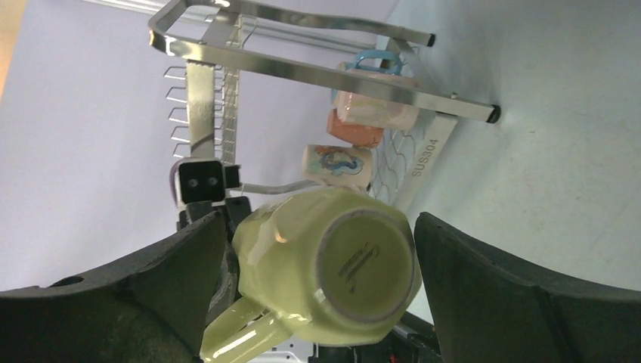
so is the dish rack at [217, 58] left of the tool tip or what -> Yes
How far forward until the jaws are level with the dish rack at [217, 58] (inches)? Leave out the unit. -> 9.3
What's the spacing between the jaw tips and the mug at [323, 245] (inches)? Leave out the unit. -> 1.2
